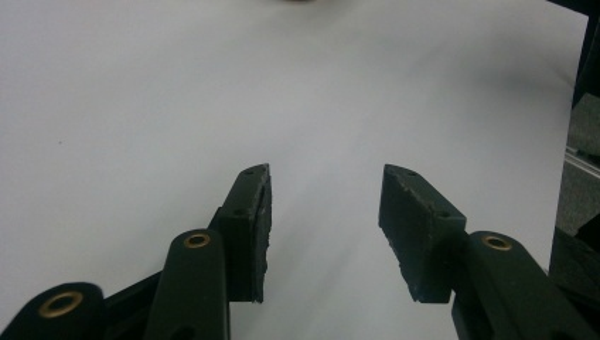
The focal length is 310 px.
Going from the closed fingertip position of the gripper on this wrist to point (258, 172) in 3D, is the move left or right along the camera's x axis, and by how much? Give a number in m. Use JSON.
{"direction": "left", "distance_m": 0.024}

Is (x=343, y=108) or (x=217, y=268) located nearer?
(x=217, y=268)

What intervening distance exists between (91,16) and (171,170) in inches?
7.39

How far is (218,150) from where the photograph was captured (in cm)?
21.2

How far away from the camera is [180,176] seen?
197 millimetres

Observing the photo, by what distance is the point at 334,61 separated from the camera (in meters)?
0.28

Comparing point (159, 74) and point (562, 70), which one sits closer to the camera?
point (159, 74)

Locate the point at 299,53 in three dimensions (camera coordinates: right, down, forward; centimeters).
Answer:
(-0.1, -10.8, 28.2)

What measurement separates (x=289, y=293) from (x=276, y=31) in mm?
239

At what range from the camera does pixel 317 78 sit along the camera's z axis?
0.27 metres

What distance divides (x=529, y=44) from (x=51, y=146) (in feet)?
1.54

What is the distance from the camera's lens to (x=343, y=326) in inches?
6.40

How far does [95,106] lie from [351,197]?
0.19 m

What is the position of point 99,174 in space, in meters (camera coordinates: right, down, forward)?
(-0.125, 0.003, 0.190)

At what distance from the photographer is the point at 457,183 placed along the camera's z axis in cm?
22.6

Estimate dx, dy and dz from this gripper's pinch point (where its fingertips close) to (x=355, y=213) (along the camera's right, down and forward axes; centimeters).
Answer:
(2.7, 2.1, 8.7)

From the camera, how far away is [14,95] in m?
0.21

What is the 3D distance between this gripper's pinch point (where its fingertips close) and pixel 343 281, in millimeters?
85

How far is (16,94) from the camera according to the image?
0.704 ft

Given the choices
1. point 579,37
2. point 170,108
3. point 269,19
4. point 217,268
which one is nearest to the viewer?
point 217,268

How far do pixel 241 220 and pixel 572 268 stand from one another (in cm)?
37.0

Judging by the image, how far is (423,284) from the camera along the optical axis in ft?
0.25

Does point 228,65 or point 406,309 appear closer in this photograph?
point 406,309

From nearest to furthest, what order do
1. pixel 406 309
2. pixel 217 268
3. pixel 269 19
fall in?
1. pixel 217 268
2. pixel 406 309
3. pixel 269 19

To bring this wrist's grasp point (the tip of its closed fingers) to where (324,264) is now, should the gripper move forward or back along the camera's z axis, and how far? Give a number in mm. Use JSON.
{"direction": "forward", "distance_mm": 66}

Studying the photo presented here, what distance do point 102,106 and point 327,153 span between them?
165 millimetres

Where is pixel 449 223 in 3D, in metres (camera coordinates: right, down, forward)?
(0.035, 0.012, 0.071)
